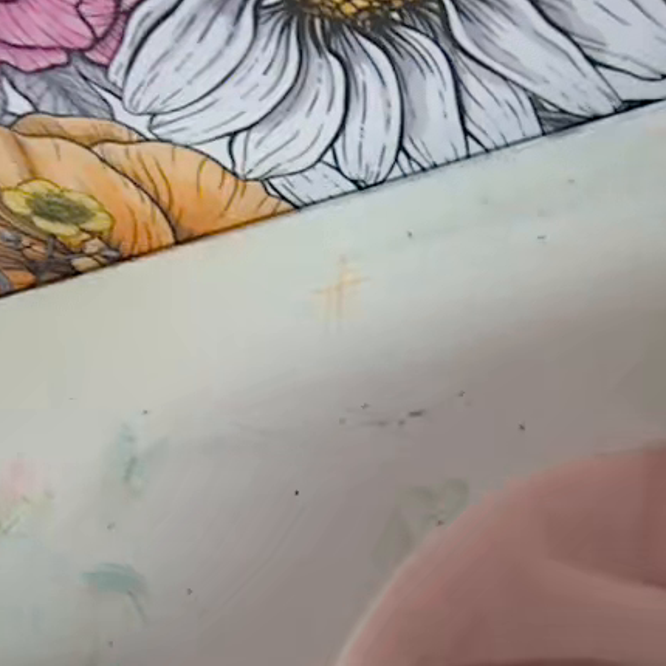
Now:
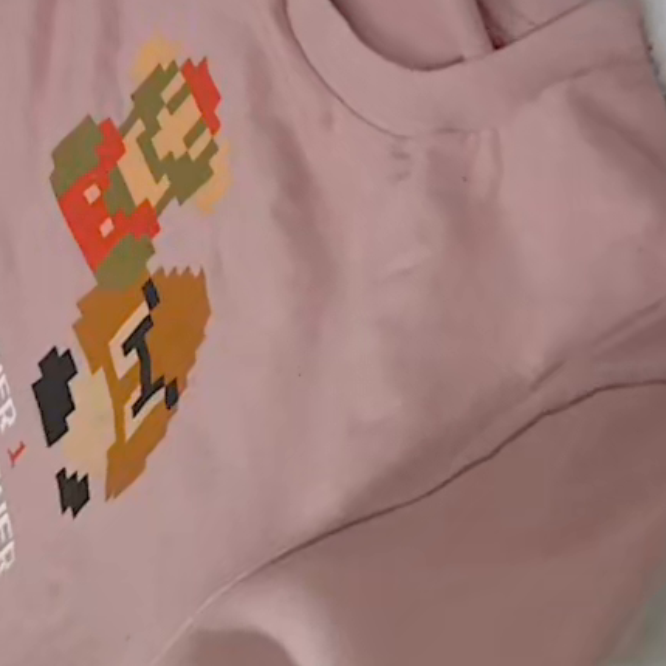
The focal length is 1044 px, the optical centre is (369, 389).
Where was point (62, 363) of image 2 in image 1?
out of view
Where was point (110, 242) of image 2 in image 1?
out of view
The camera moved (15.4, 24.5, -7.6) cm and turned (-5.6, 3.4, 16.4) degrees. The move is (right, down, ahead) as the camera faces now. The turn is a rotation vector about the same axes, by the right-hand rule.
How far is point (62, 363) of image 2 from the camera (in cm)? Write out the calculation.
Match in image 1: out of view, so can't triangulate
Depth by eye ≈ 46.8 cm
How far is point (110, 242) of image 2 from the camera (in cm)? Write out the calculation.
Match in image 1: out of view, so can't triangulate
Depth by eye ≈ 46.6 cm
